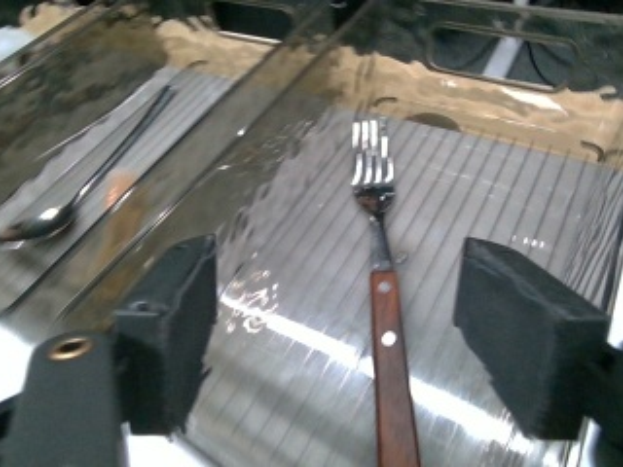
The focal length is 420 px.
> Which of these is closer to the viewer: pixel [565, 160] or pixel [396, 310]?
pixel [396, 310]
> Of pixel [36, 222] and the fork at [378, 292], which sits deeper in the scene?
pixel [36, 222]
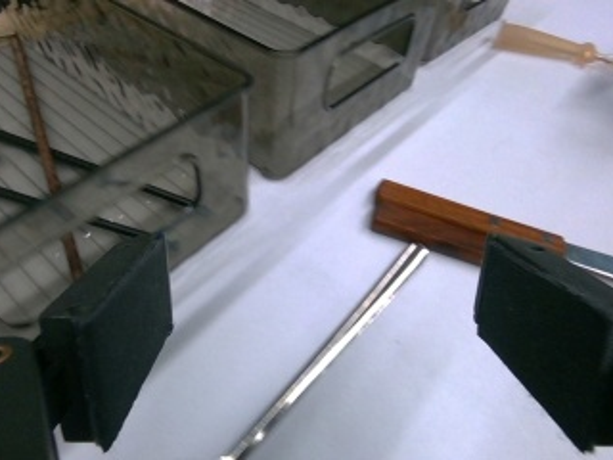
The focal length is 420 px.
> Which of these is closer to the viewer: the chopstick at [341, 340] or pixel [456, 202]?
the chopstick at [341, 340]
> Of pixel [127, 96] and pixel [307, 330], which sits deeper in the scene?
pixel [127, 96]
